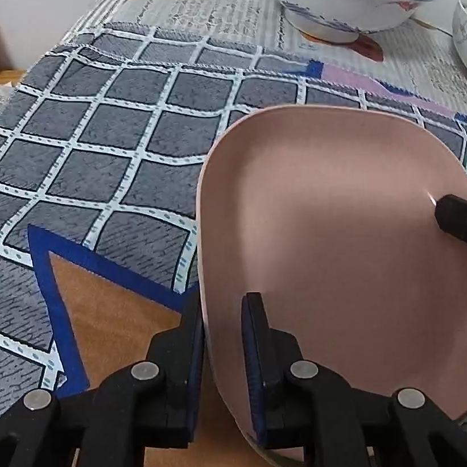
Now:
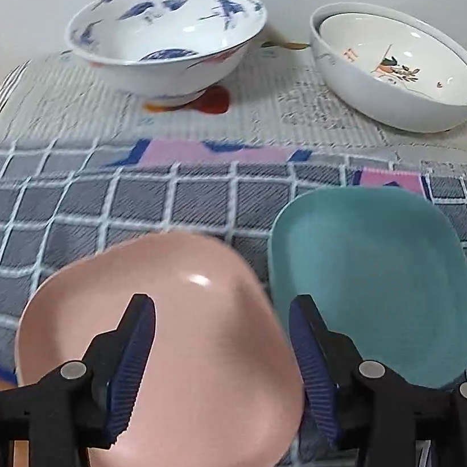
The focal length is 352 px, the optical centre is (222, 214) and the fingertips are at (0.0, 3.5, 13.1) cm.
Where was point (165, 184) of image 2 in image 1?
[357, 104]
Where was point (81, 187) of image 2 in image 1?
[259, 84]
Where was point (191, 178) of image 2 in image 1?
[381, 107]
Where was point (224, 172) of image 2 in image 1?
[410, 110]
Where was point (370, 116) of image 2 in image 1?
out of view
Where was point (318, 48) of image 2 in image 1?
out of view
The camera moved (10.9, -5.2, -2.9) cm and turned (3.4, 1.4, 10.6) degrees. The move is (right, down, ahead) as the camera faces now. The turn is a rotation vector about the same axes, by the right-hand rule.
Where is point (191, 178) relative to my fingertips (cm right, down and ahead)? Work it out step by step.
Same point in image 1: (381, 107)
Lens distortion: too large to triangulate
Depth by eye ~ 24.6 cm
Right of the camera = (x - centre x) * depth / focal length = (191 - 222) * 24.6 / 352 = -2.2 cm
Down from the camera = (y - centre y) * depth / focal length = (178 - 214) * 24.6 / 352 = -2.5 cm
Offset = (right, down, depth) - fingertips = (-2.2, -2.5, 24.6) - (0.0, 3.5, 13.1) = (-2.2, -6.0, 11.5) cm
Is that point where the fingertips would close? no
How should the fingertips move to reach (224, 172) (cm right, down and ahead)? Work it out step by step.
Same point in image 1: (410, 110)
Lens distortion: too large to triangulate
Depth by eye ~ 24.7 cm
Right of the camera = (x - centre x) * depth / focal length = (224 - 222) * 24.7 / 352 = 0.1 cm
Down from the camera = (y - centre y) * depth / focal length = (172 - 214) * 24.7 / 352 = -2.9 cm
Offset = (right, down, depth) - fingertips = (0.1, -2.9, 24.7) - (0.0, 3.5, 13.1) = (0.1, -6.4, 11.6) cm
Is that point where the fingertips would close? no
